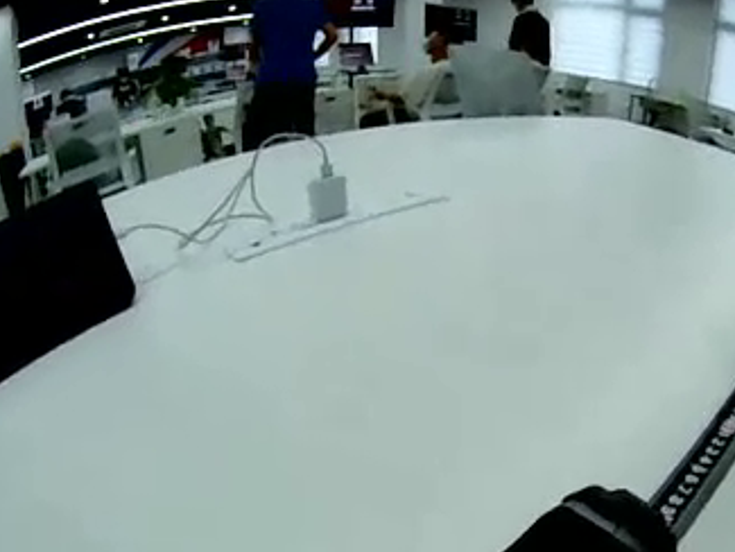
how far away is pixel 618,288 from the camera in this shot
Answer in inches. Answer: 15.9 inches
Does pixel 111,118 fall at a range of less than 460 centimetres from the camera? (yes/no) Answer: yes
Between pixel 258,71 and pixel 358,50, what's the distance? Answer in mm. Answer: 1140 millimetres
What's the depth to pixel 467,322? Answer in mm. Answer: 362 millimetres
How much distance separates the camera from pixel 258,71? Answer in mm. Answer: 2919 millimetres
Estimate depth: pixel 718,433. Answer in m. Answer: 0.217 metres
